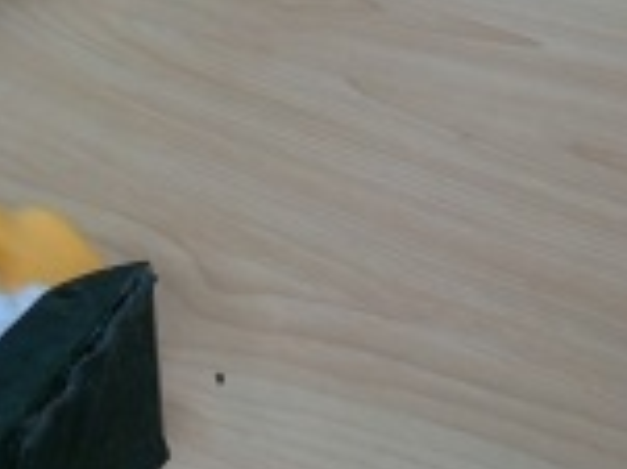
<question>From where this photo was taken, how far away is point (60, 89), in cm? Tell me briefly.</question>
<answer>Roughly 37.1 centimeters.</answer>
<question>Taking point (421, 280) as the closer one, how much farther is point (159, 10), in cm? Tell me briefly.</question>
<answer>14.0 centimeters, approximately.</answer>
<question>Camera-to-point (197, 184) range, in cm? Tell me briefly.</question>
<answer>Approximately 31.4 centimeters.</answer>
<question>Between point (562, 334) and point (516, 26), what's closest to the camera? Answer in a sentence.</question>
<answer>Point (562, 334) is in front.</answer>
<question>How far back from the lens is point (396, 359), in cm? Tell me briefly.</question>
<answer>24.6 centimeters or so.</answer>
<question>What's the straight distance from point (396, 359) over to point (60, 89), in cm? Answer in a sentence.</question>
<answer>It's about 19.8 centimeters.</answer>
